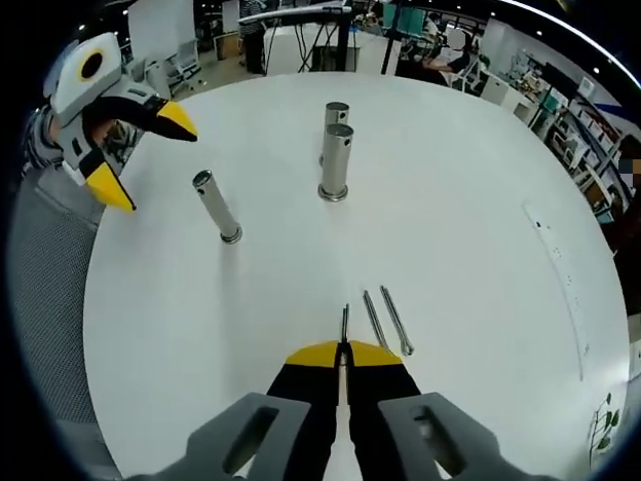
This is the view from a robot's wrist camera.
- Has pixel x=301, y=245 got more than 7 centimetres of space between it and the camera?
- yep
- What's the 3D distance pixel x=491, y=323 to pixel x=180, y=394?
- Looks like 25.3 centimetres.
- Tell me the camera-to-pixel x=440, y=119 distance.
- About 30.3 centimetres.
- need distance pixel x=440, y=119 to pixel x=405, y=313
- I get 35.2 centimetres.
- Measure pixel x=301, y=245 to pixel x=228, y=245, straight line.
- It's about 5.9 centimetres.
